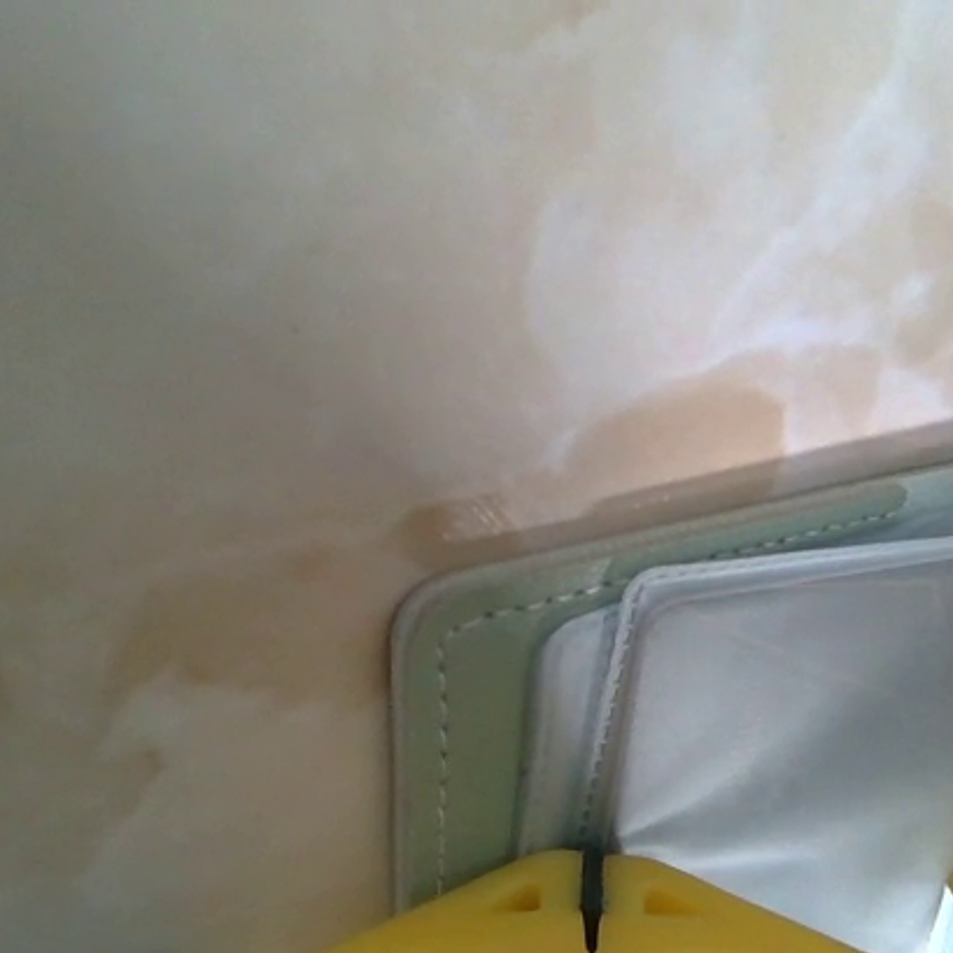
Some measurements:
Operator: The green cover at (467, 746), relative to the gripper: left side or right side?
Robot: Relative to the gripper, the green cover at (467, 746) is on the left.
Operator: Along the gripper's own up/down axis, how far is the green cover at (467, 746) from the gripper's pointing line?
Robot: Seen from the wrist camera, the green cover at (467, 746) sits off the gripper axis vertically, at 2.4 centimetres up.
